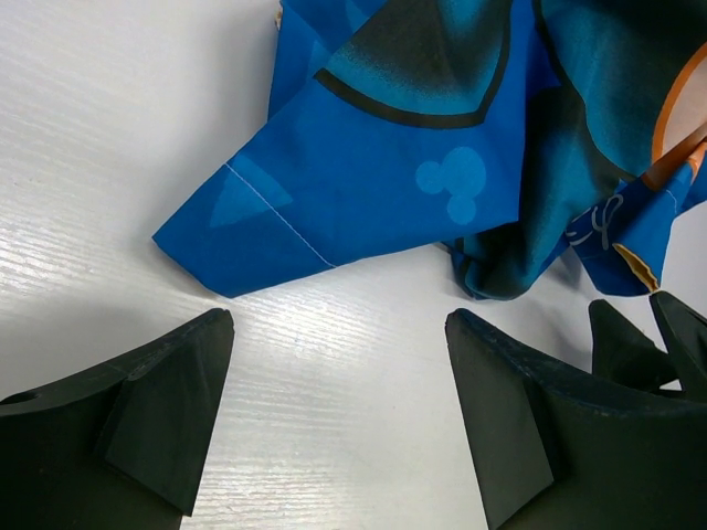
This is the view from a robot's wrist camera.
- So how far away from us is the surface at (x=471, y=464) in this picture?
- Roughly 288 millimetres.
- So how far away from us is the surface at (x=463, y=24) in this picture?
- Roughly 202 millimetres.
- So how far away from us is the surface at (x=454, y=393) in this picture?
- Roughly 285 millimetres.
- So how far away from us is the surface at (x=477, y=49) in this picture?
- Roughly 209 millimetres.
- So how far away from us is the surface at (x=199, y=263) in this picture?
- Roughly 177 millimetres.
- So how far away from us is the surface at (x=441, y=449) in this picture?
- Roughly 274 millimetres.
